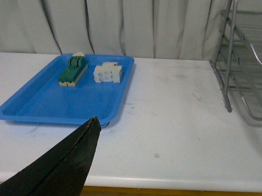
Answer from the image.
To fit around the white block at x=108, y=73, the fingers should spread 0.081m.
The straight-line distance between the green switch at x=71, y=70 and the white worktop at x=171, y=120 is 0.338m.
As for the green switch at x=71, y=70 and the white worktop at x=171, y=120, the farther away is the green switch.
